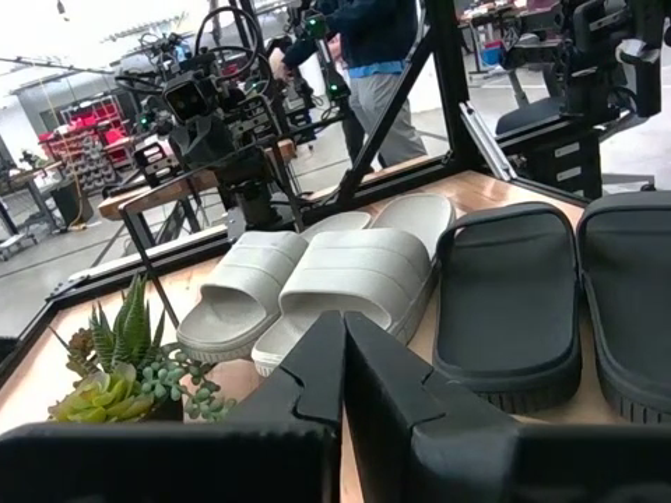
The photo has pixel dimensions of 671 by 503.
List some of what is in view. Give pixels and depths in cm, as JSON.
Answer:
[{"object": "grey slides", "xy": [319, 273], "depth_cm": 34.2}]

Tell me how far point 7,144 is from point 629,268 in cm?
652.9

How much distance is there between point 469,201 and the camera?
0.660m

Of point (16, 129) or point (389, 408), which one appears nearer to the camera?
point (389, 408)

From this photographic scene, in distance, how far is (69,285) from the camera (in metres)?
0.765

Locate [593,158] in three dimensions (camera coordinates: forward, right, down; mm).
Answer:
(817, 449, -163)

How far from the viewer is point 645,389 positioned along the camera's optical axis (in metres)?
0.208

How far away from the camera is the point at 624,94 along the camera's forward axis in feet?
2.671

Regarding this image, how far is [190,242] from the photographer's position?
800 millimetres

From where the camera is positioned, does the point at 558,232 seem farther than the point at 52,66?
No

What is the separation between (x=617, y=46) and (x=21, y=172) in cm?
635.9

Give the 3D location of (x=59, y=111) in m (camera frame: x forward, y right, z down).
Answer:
(5.234, -3.331, -1.696)

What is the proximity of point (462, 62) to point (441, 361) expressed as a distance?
0.593 meters

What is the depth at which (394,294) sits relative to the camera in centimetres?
31.8

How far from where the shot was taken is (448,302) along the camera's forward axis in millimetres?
312

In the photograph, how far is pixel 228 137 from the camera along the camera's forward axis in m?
0.572

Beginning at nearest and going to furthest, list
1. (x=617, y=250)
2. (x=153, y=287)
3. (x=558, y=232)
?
(x=617, y=250) → (x=558, y=232) → (x=153, y=287)

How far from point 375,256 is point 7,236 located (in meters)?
6.753
